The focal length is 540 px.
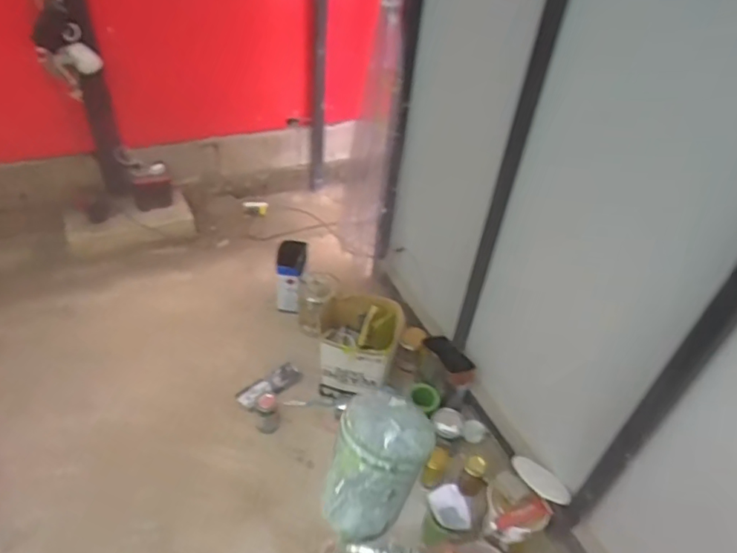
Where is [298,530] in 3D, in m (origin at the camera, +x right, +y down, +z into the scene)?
(-0.204, 0.735, 1.571)

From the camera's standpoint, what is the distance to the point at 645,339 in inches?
52.73

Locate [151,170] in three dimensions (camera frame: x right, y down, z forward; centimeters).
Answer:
(-93.1, -45.5, 232.9)

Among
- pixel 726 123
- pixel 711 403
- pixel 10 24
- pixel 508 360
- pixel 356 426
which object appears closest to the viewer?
pixel 356 426

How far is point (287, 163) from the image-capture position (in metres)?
2.827

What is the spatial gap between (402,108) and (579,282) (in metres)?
0.927

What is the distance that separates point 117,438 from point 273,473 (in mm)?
541

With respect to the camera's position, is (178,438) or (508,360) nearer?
(508,360)

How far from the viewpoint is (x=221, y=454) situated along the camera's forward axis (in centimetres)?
177.0

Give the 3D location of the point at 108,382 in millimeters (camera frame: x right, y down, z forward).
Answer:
(-922, 375, 1919)

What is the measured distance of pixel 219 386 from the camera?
196.3 centimetres

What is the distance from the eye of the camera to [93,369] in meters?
1.942

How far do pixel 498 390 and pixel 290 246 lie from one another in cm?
100.2

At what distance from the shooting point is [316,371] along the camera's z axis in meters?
2.030

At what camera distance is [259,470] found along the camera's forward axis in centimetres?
173.1

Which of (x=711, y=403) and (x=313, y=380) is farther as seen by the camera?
(x=313, y=380)

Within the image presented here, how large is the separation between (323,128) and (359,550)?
2.582 meters

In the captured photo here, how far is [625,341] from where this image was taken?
53.32 inches

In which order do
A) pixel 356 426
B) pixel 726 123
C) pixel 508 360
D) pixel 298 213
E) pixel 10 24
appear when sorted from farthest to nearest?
pixel 298 213 > pixel 10 24 > pixel 508 360 > pixel 726 123 > pixel 356 426

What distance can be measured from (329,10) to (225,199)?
3.506 ft

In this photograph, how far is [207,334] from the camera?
2107 millimetres

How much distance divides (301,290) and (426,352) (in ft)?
1.839

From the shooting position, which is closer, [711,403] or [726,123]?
[726,123]
